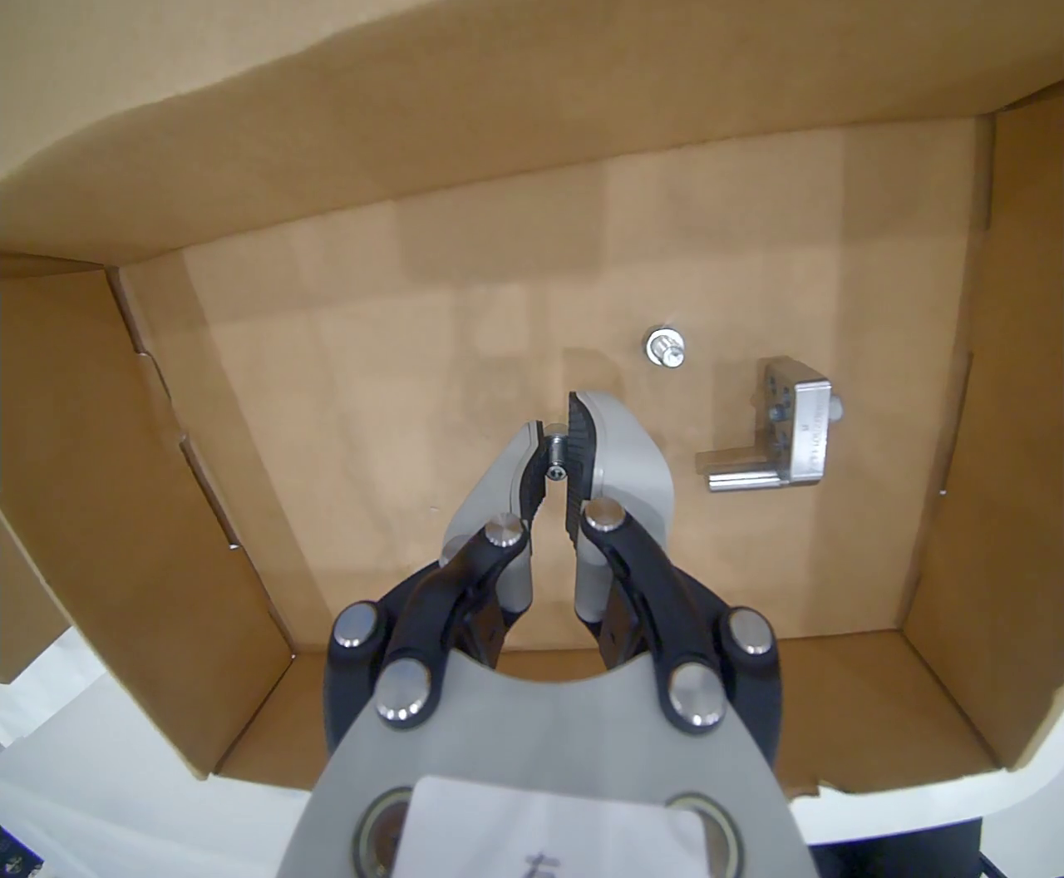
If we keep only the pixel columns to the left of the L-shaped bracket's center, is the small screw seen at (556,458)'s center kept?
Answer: yes
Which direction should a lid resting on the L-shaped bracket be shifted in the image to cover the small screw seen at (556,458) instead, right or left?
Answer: left
